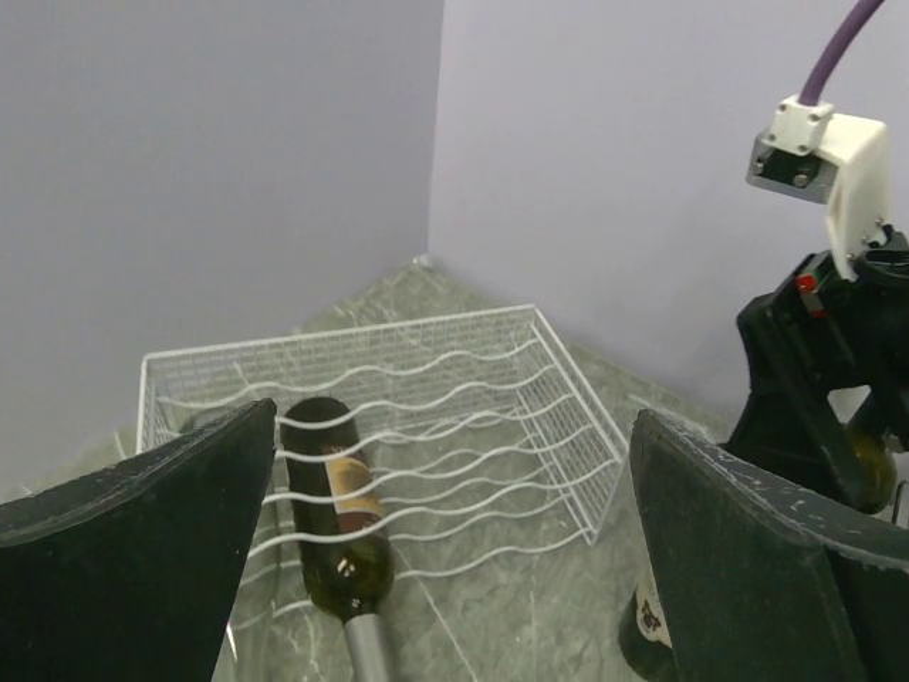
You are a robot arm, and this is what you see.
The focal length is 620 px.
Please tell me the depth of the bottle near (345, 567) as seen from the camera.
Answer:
About 18.9 inches
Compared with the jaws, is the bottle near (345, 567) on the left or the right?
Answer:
Left
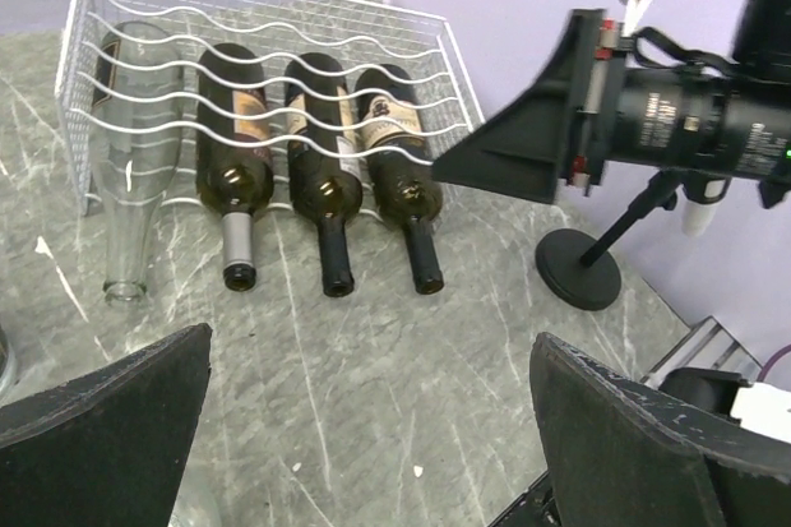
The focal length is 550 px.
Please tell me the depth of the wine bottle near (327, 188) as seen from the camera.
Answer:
About 21.3 inches
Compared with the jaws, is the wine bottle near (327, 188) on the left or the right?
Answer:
Left
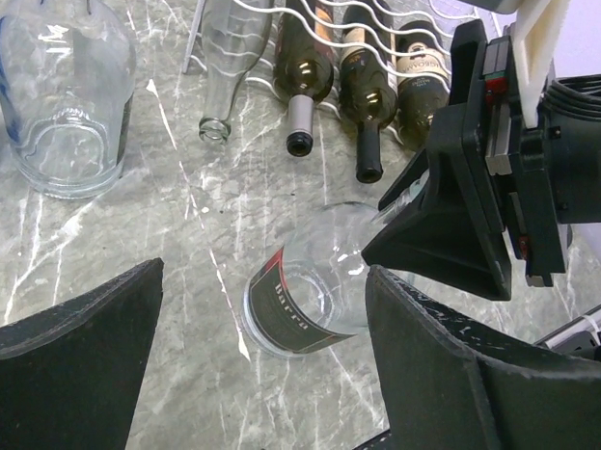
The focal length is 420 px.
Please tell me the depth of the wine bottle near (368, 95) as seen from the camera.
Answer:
About 19.8 inches
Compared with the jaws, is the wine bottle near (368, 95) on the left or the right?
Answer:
Right
